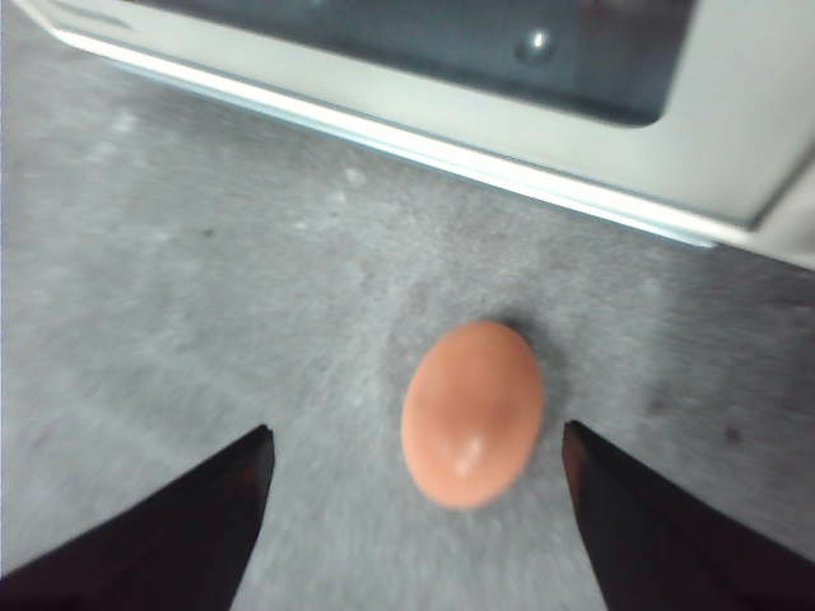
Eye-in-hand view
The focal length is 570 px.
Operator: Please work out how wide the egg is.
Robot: 4.4 centimetres.
